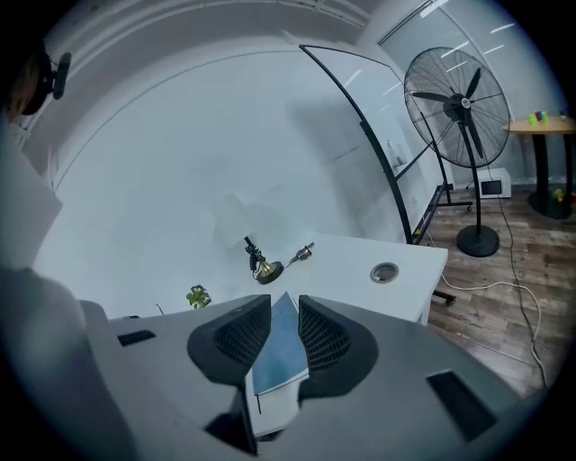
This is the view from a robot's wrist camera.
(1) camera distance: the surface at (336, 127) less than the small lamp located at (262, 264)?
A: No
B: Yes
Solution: A
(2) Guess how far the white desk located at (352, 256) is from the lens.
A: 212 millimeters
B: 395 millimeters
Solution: B
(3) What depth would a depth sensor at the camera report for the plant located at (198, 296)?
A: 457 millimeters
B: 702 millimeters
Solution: A
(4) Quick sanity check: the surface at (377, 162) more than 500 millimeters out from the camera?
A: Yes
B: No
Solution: A
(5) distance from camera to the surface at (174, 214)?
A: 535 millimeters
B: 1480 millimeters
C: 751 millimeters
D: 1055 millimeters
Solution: A
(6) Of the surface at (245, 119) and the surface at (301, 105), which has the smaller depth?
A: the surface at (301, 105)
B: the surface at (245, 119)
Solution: B
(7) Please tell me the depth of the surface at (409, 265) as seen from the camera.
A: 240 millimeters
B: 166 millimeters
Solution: A
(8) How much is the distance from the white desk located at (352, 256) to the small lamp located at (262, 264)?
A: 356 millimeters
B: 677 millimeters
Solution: A
